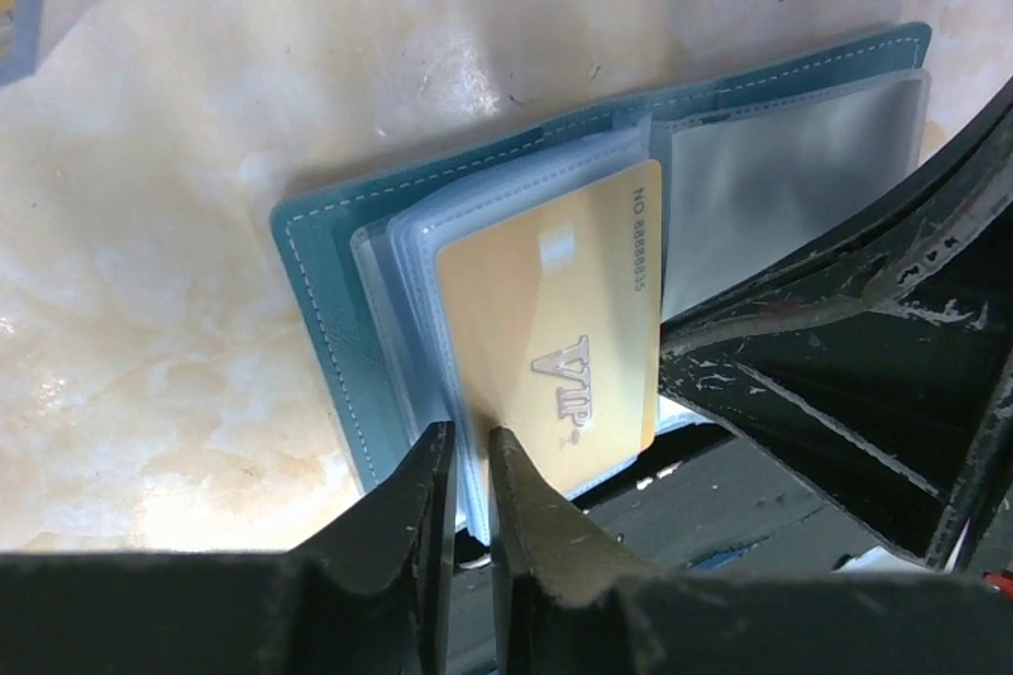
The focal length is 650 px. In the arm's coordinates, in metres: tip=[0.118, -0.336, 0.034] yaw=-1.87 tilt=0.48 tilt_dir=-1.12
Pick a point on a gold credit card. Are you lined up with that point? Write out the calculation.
Gold credit card: pixel (549, 278)
Going straight down, the gripper lands at: (437, 393)
Gap right in the image ≈ 0.020 m
Gap up in the image ≈ 0.038 m
Image right, in the arm's axes = (cos(yaw), sin(yaw)) = (cos(-1.87), sin(-1.87)) = (-0.295, -0.956)
Image up, in the arm's axes = (-sin(yaw), cos(yaw)) = (0.956, -0.295)
Move = gap right × image right + gap up × image up = 0.020 × (-0.295, -0.956) + 0.038 × (0.956, -0.295) = (0.030, -0.030) m
New position = tip + move = (0.118, -0.336) + (0.030, -0.030) = (0.148, -0.366) m
Distance to move = √(0.030² + (-0.030)²) = 0.042 m
Lined up (within 0.02 m)? 0.042 ≥ 0.02, so no
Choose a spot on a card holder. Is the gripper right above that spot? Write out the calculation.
Card holder: pixel (319, 218)
Going straight down, the gripper lands at: (437, 393)
Gap right in the image ≈ -0.025 m
Gap up in the image ≈ 0.050 m
Image right, in the arm's axes = (cos(yaw), sin(yaw)) = (cos(-1.87), sin(-1.87)) = (-0.295, -0.956)
Image up, in the arm's axes = (-sin(yaw), cos(yaw)) = (0.956, -0.295)
Move = gap right × image right + gap up × image up = -0.025 × (-0.295, -0.956) + 0.050 × (0.956, -0.295) = (0.055, 0.009) m
New position = tip + move = (0.118, -0.336) + (0.055, 0.009) = (0.173, -0.327) m
Distance to move = √(0.055² + 0.009²) = 0.056 m
Lined up (within 0.02 m)? 0.056 ≥ 0.02, so no
